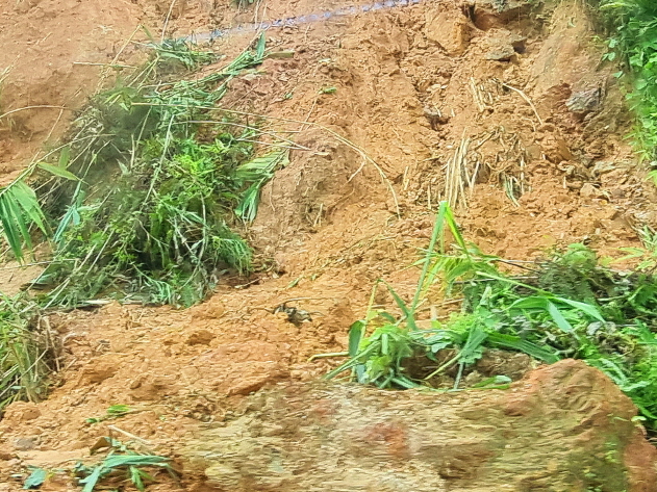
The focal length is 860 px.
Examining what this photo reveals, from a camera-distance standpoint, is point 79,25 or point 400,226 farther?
point 79,25

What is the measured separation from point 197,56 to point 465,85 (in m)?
1.73

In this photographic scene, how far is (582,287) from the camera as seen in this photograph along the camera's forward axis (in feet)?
10.2

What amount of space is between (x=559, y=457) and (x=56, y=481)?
1.42 metres

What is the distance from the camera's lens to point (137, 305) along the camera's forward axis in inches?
162

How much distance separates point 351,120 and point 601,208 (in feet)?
5.09

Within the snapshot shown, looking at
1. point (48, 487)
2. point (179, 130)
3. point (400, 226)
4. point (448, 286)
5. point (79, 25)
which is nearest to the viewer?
point (48, 487)

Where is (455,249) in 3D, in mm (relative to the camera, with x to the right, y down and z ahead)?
(552, 14, 3699)

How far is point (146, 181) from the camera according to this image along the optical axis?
15.6ft

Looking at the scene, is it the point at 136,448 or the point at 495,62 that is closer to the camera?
the point at 136,448

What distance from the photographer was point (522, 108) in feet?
15.6

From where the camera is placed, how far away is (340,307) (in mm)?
3538

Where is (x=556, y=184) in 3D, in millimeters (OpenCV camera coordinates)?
(1170, -315, 4350)

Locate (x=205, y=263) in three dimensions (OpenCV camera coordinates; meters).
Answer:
(-0.60, 0.09, 4.30)

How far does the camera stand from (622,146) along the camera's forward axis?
14.5ft

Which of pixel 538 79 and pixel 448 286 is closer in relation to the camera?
pixel 448 286

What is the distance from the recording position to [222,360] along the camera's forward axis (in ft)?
10.3

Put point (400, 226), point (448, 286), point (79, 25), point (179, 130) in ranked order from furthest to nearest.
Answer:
point (79, 25)
point (179, 130)
point (400, 226)
point (448, 286)

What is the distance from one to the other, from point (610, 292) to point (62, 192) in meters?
3.19

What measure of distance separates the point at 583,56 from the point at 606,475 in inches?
129

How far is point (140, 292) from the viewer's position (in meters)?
4.26

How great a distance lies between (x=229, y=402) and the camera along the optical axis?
2748 mm

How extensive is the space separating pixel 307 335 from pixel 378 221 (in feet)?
3.67
